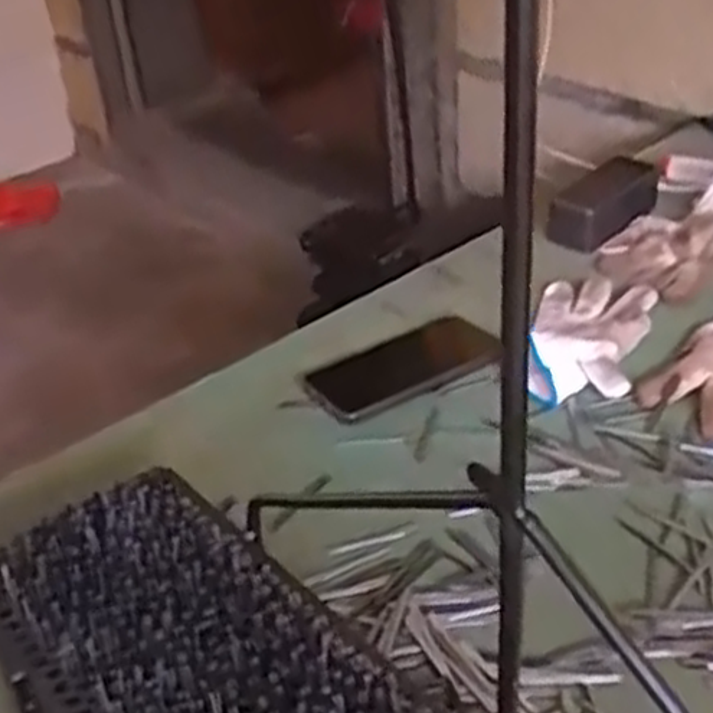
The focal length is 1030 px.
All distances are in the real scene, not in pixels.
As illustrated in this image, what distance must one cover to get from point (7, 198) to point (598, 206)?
1932mm

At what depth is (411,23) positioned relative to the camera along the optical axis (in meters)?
1.535

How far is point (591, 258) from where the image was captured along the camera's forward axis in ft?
3.334

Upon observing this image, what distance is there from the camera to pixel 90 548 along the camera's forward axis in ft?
1.976

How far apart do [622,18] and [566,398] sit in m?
0.731

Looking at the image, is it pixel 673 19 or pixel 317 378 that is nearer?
pixel 317 378

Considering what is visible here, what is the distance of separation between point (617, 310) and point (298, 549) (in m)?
0.378

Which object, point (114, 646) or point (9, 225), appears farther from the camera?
point (9, 225)

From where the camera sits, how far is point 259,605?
554 millimetres

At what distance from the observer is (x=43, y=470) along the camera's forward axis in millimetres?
796

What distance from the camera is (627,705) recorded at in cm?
57.5

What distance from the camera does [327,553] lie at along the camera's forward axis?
0.696 meters

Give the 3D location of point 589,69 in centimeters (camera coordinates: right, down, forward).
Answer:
(33.6, -41.3, 147.0)

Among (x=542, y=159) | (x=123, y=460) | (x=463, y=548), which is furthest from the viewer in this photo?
(x=542, y=159)

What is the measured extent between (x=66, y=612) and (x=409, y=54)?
3.992 ft

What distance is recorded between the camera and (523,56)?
29.5 cm

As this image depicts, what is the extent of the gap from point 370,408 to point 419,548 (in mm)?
157

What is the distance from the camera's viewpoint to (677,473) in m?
0.741

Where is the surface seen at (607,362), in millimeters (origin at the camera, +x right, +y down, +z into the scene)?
(207, 5, 840)

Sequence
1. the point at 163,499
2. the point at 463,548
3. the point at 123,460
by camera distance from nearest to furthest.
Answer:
the point at 163,499, the point at 463,548, the point at 123,460

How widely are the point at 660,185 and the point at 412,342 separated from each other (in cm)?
37.5

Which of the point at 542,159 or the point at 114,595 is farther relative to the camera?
the point at 542,159

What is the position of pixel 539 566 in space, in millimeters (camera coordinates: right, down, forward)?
(119, 137, 663)
